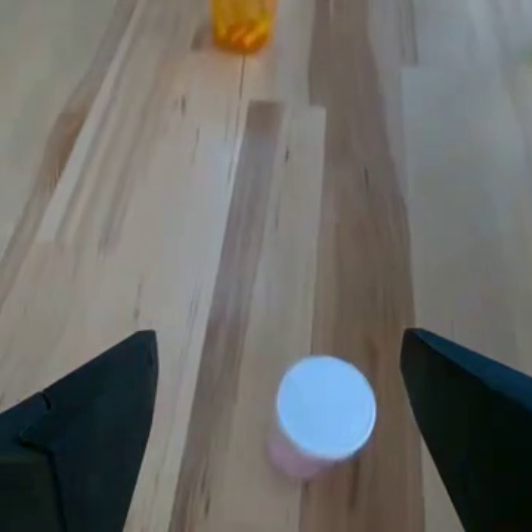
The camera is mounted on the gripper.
Query: would moving the white cap near x=325, y=405 left put more distance between it and the gripper? Answer yes or no.
Result: No.
Query: In the wrist camera image, does the orange bottle need to be moved right or left to be at the white cap near x=325, y=405?
Result: Right.
Query: does moving the orange bottle to the white cap near x=325, y=405 mean bringing it closer to the camera or farther from the camera?
Result: Closer.
